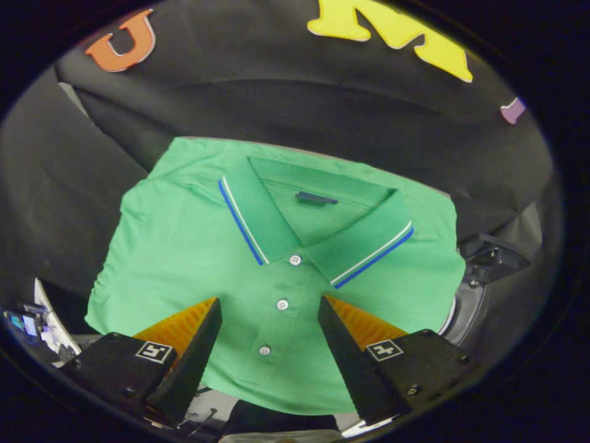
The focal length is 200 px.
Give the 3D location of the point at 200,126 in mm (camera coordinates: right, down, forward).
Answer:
(-296, -360, 520)

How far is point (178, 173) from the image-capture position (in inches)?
8.37

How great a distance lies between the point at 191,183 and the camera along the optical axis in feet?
0.656

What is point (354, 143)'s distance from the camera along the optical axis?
597 millimetres

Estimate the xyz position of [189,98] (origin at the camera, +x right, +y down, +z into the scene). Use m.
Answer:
(-0.286, -0.412, 0.396)

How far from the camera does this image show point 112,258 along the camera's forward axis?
0.511 feet

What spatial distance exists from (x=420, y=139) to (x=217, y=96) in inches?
25.43

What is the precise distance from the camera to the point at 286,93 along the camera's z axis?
41.4 cm

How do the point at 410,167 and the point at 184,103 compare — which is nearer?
the point at 184,103

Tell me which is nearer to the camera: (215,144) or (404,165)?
(215,144)

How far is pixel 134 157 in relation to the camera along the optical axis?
2.019 ft

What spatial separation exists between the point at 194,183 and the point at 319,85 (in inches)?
16.81

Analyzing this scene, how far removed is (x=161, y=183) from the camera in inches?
7.99

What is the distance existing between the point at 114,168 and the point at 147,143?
18.9 cm

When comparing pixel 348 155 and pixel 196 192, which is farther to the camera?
pixel 348 155

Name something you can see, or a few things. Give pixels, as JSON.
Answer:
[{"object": "folded green polo shirt", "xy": [180, 245]}]

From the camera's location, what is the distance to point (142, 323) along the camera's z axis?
12.2cm

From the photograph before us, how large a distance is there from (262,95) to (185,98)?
0.228 m
